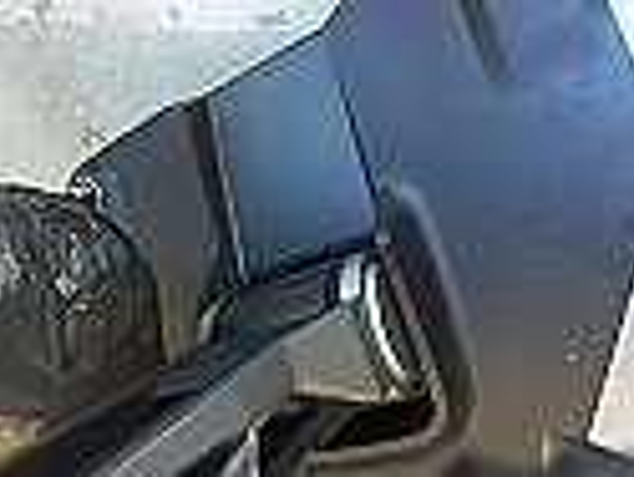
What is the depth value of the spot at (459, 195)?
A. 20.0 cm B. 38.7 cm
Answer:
B
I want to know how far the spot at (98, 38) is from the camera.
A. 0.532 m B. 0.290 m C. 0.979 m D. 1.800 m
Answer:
C
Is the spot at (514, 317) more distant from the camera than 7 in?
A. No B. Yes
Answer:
B
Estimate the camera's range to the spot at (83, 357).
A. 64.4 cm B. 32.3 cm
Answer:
B
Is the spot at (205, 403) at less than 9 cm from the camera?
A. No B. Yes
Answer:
A
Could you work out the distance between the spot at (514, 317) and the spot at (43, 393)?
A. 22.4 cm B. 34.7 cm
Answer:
B
